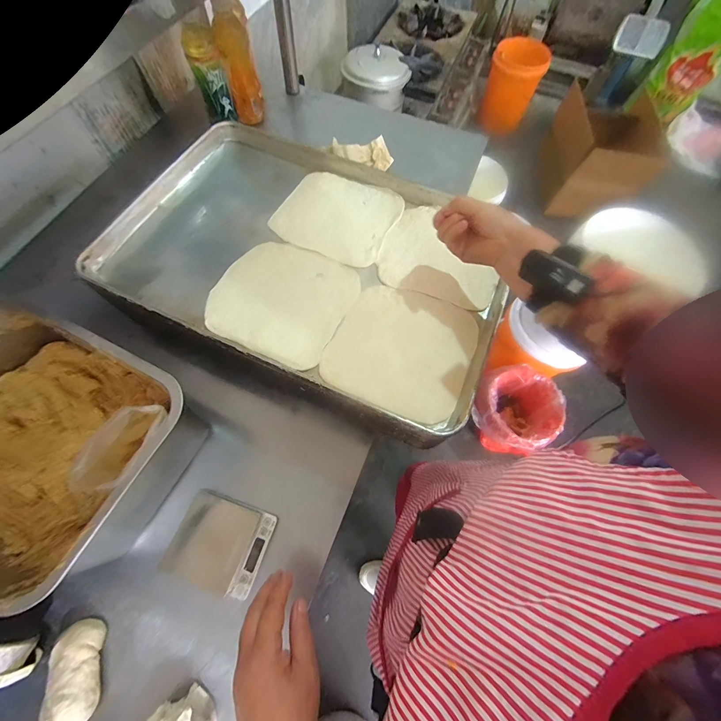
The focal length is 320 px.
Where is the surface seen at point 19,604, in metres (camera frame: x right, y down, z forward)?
(-0.322, 0.230, 0.305)

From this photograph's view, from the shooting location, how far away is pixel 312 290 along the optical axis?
49.8 centimetres

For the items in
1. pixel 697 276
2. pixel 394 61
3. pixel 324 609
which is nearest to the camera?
pixel 697 276

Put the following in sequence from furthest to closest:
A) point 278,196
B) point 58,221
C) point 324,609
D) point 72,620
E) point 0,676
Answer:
point 324,609
point 58,221
point 278,196
point 72,620
point 0,676

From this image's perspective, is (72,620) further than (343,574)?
No

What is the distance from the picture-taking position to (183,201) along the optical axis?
56.5 centimetres

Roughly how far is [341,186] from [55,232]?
2.061 feet

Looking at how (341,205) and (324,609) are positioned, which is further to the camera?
(324,609)

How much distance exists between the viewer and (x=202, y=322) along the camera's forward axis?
0.466 m

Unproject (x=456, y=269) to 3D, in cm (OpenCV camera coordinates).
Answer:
(15.4, -14.6, 51.7)

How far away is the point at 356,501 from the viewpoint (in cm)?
119.1

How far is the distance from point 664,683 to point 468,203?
16.85 inches

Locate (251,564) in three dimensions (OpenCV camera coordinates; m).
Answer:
(-0.149, 0.279, 0.443)

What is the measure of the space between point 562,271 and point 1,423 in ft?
2.462

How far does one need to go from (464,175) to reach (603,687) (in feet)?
3.049

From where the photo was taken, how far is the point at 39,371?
0.494 m

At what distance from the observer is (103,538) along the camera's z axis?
42.9cm

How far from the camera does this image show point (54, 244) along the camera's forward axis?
665mm

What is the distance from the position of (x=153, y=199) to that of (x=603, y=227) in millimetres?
1043

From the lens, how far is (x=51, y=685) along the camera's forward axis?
1.219 feet

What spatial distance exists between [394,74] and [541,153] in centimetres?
93.9

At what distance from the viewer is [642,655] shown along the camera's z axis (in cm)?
14.1
